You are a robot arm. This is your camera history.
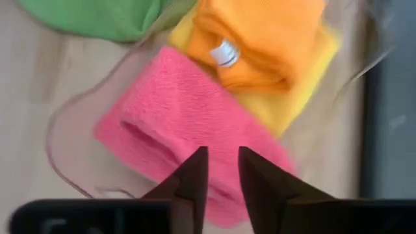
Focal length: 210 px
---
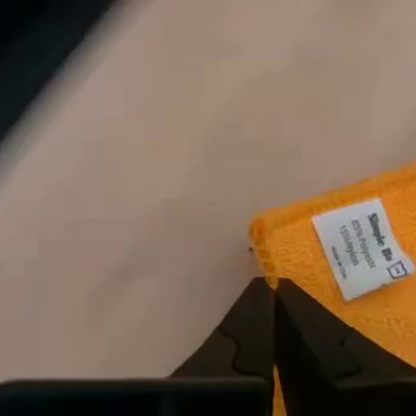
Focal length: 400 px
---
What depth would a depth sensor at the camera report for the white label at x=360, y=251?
11.9 centimeters.

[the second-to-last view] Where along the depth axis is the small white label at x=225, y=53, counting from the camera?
16.9 centimeters.

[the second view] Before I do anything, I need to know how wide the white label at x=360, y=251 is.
2.1 centimeters.

